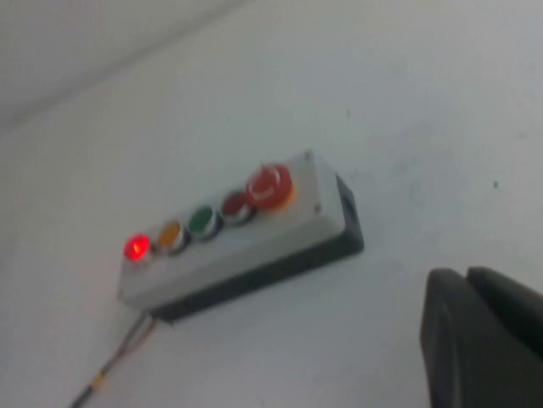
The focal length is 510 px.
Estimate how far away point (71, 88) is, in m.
0.927
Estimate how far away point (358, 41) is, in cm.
52.9
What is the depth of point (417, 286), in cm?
34.4
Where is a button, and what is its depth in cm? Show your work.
Pixel: (270, 189)
Endpoints: (270, 164), (270, 209)
Size in the image = 209 - 164 = 45 px
Real size: about 3.6 cm
Distance from the camera = focal length * real size / size in the image = 510 * 3.6 / 45 = 40.8 cm
